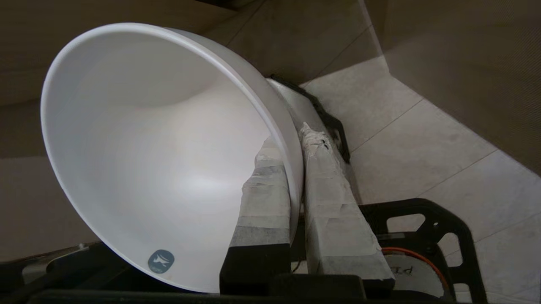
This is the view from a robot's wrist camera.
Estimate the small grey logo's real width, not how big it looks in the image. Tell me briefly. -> Approximately 1.2 cm.
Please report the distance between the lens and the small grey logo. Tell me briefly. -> 14.4 cm, roughly.
